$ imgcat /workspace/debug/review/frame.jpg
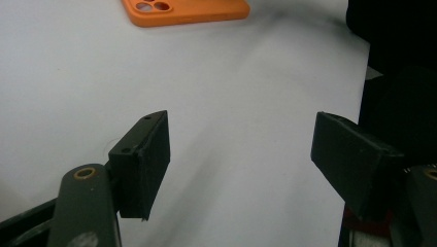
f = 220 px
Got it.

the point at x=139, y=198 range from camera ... 6.9 centimetres
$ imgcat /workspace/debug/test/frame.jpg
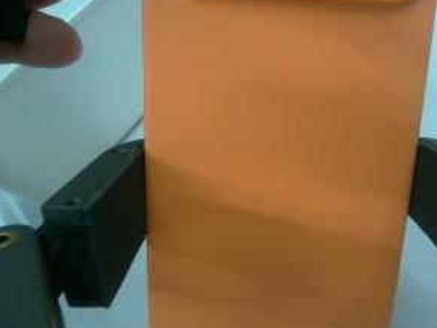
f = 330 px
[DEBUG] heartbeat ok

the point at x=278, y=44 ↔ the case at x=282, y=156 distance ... 2.7 centimetres
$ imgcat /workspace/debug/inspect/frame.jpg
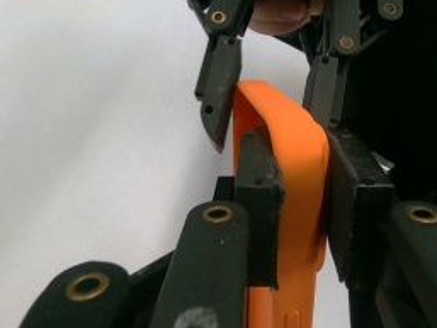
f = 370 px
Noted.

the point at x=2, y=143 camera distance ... 26.4 centimetres
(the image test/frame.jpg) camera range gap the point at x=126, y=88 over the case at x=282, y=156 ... 19.2 centimetres
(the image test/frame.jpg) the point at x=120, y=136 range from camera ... 28.7 centimetres
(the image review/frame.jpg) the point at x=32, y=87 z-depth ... 16.9 centimetres
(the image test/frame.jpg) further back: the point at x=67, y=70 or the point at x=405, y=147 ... the point at x=67, y=70
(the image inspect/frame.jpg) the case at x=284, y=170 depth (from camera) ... 8.8 centimetres
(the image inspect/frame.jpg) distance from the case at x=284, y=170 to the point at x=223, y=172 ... 23.2 centimetres
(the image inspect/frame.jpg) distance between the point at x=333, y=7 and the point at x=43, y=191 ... 21.2 centimetres
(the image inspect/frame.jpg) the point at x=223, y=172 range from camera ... 32.0 centimetres
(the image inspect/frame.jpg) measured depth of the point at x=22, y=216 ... 24.2 centimetres
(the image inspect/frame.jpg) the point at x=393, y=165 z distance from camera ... 32.3 centimetres
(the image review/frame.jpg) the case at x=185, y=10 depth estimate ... 25.2 centimetres
